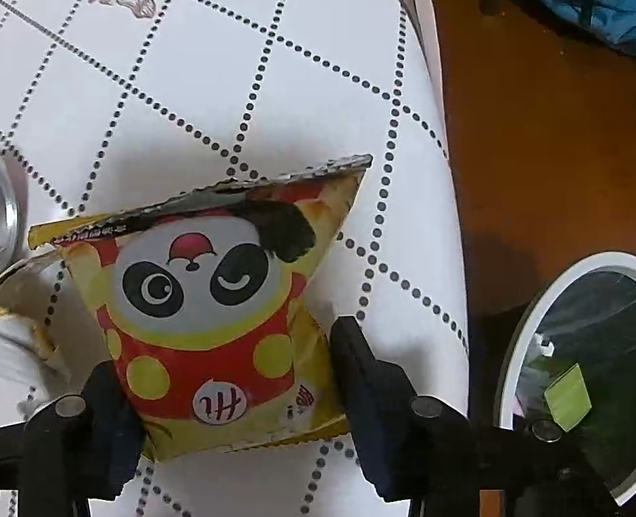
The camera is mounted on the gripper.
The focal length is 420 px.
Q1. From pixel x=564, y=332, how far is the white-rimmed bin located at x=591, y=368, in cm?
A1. They're about 7 cm apart.

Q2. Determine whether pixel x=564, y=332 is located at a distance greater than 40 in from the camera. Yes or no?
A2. No.

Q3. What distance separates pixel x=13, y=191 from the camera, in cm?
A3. Close to 14 cm.

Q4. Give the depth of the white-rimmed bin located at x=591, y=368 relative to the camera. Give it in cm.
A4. 44 cm.

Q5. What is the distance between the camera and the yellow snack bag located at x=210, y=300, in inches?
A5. 3 in.

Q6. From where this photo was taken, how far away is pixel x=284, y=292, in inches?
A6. I'd say 3 in.

